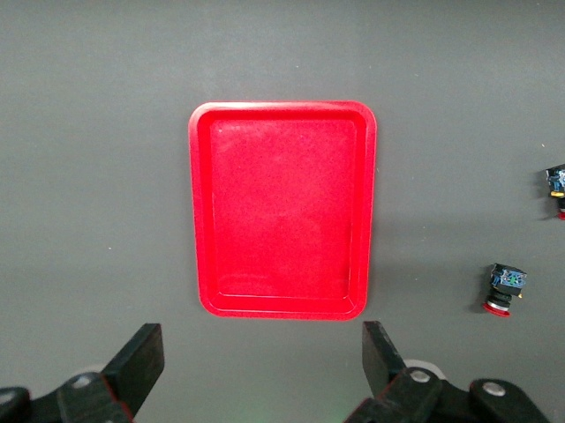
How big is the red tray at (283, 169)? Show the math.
Actual size ≈ 33.0 cm
Opposite edges: (282, 102), (282, 317)
Apparent size = 317 − 102 = 215 px
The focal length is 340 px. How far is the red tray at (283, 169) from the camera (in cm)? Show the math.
Distance = focal length × actual size ÷ apparent size = 340 × 33.0 ÷ 215 = 52.2 cm
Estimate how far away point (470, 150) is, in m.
0.49
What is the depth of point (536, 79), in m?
0.47
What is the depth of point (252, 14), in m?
0.47
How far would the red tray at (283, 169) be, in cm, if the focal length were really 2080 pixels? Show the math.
Distance = focal length × actual size ÷ apparent size = 2080 × 33.0 ÷ 215 = 319.3 cm
